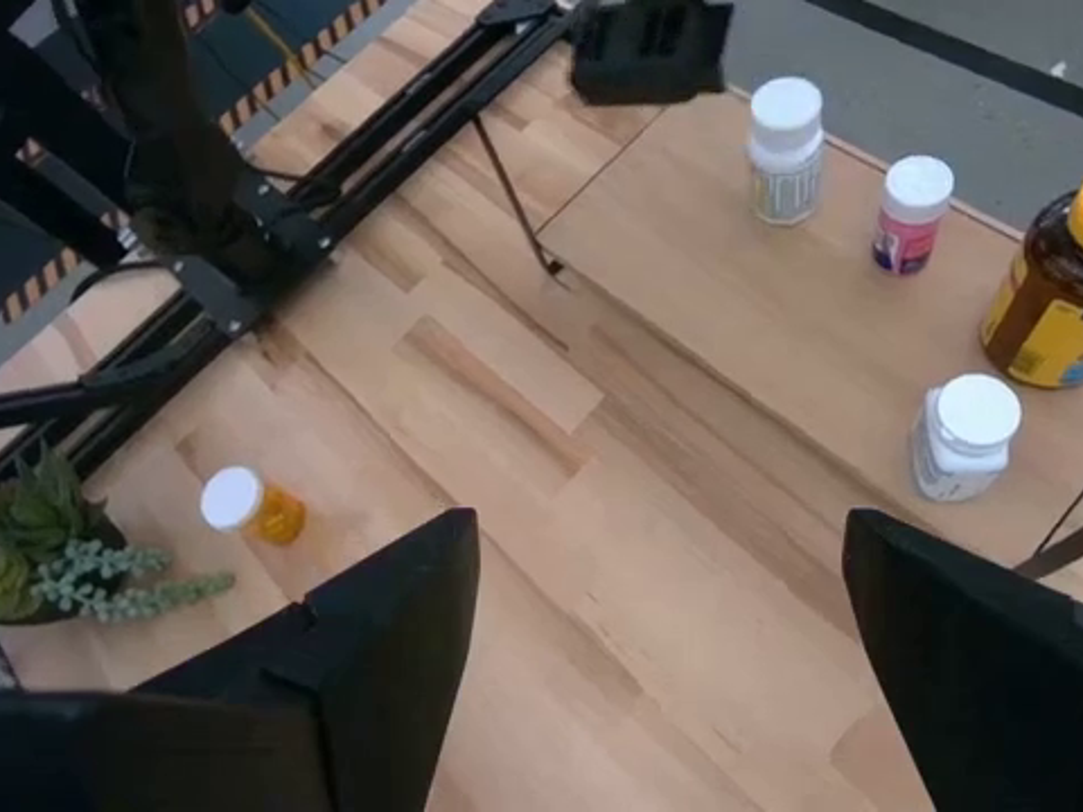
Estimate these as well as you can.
Hey, how wide's the white bottle @ [971, 418] in cm? Tell me briefly.
The real-world width of the white bottle @ [971, 418] is close to 4.5 centimeters.
Work out how far the pink label is from the camera's viewpoint. (Unit: cm) Tell me briefly.
The estimated depth of the pink label from the camera is 46.2 centimeters.
